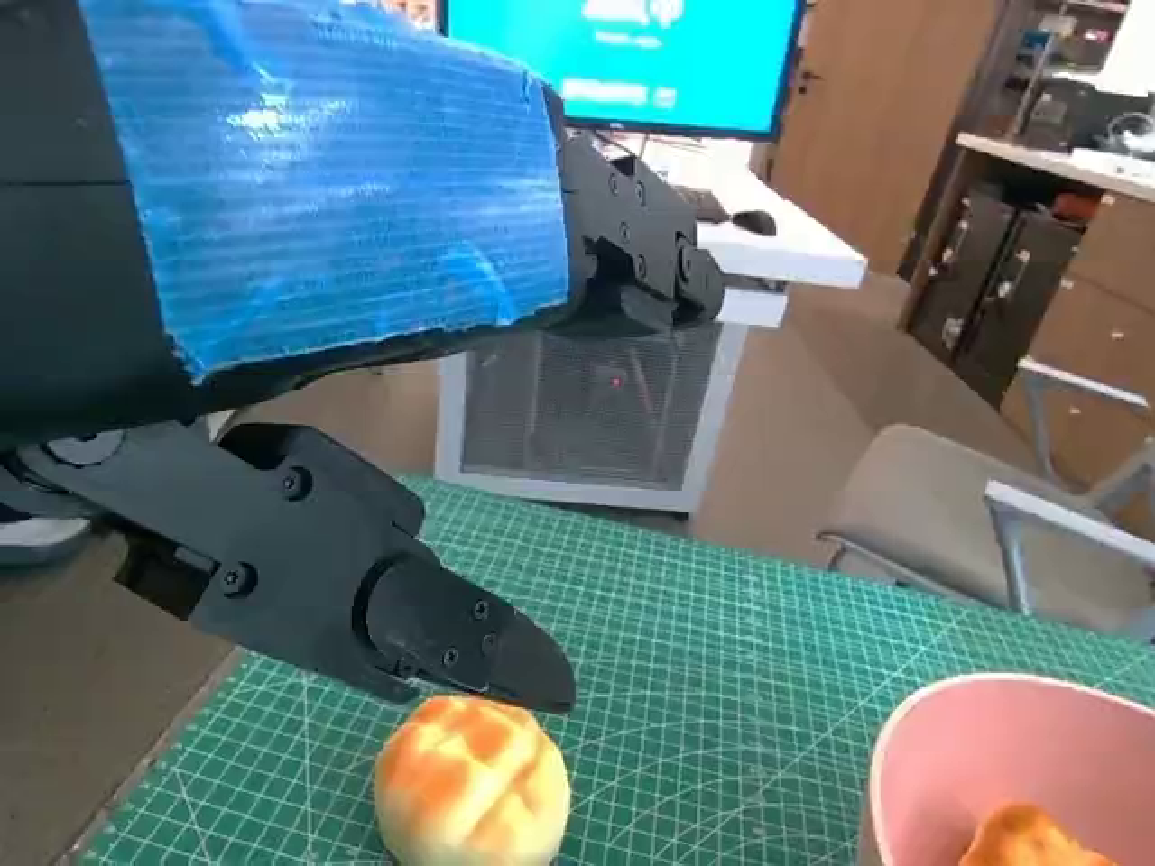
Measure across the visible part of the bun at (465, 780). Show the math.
Physical size ~ 7.8 cm
Opposite edges: (374, 780), (569, 780)
Size in the image = 569 - 374 = 195 px
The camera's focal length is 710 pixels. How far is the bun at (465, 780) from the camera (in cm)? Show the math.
Distance from the camera = focal length * physical size / size in the image = 710 * 7.8 / 195 = 28.4 cm
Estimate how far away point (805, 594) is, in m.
0.469
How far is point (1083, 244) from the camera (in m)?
2.320
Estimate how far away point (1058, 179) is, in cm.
265.1
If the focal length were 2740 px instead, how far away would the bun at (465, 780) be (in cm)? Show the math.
Distance from the camera = focal length * physical size / size in the image = 2740 * 7.8 / 195 = 109.6 cm
